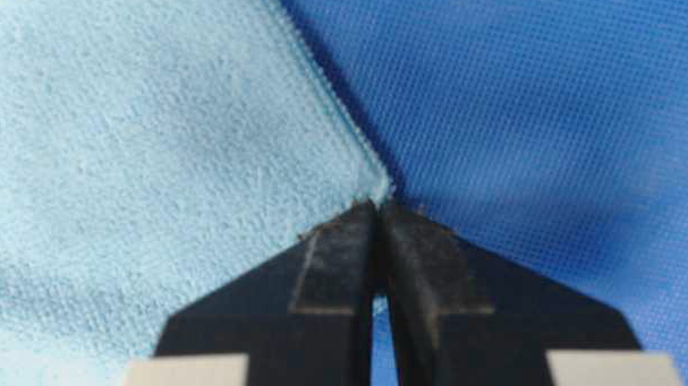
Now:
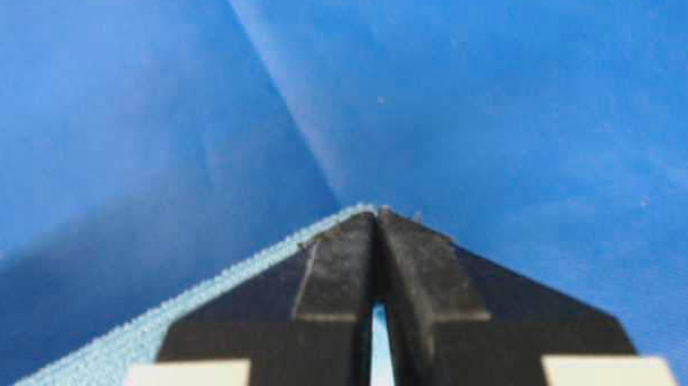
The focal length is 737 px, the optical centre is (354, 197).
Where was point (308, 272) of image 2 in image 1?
on the gripper
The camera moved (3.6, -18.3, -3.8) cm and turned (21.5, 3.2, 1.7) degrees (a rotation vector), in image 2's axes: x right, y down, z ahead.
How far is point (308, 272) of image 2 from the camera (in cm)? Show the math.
In image 1: it moves with the camera, so can't triangulate
Depth by eye ≈ 10.5 cm
